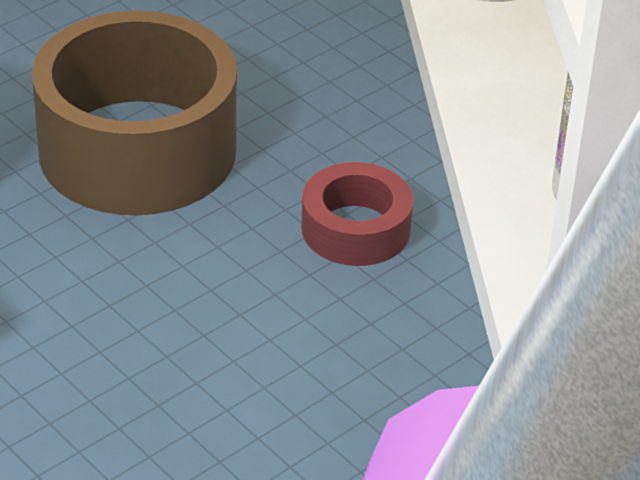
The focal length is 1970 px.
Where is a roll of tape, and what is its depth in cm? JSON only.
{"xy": [352, 234], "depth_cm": 87.0}
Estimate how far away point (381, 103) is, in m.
0.971
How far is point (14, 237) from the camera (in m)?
0.889
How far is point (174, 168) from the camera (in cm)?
89.0
